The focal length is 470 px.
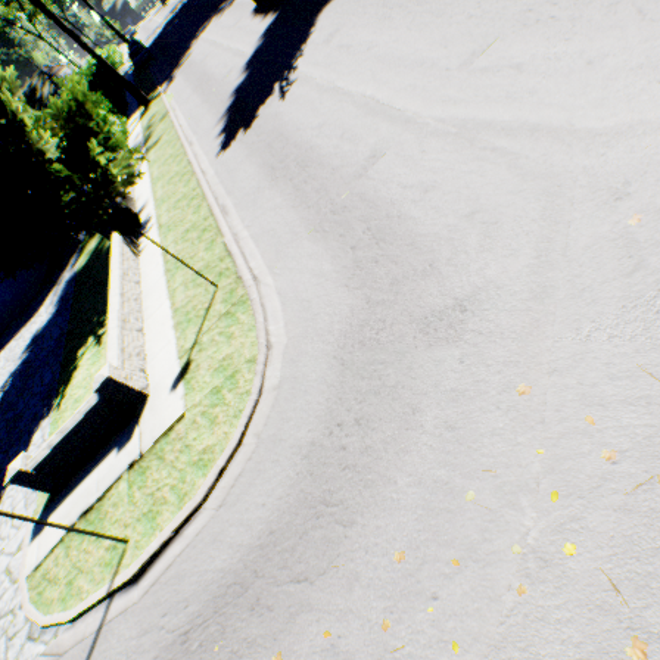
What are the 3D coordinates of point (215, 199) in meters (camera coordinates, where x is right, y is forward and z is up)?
(-3.09, 13.67, 3.63)

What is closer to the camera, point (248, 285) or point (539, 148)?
point (539, 148)

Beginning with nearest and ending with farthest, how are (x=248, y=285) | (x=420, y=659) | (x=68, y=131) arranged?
(x=420, y=659) → (x=248, y=285) → (x=68, y=131)

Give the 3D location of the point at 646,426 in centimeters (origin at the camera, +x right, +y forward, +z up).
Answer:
(256, 353, -78)

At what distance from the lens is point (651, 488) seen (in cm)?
329

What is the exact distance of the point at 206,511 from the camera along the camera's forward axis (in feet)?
21.9

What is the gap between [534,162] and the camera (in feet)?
19.5

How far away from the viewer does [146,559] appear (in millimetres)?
6902

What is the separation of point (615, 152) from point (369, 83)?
723cm

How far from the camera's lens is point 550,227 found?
522 cm

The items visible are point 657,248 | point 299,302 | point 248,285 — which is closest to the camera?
point 657,248

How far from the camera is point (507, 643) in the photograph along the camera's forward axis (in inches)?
135

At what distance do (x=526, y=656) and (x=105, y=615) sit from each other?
6089mm

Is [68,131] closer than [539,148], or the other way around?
[539,148]

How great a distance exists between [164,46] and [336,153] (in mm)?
47165

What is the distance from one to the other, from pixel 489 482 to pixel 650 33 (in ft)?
20.1

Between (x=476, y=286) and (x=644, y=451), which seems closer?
(x=644, y=451)

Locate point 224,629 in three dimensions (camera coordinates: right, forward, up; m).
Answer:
(-1.15, 5.40, -3.36)

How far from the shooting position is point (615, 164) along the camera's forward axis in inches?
199

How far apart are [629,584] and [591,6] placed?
26.2 feet

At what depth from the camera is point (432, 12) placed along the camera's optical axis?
10739 millimetres

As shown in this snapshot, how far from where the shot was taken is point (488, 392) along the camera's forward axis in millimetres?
4663

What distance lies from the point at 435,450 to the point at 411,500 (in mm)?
549
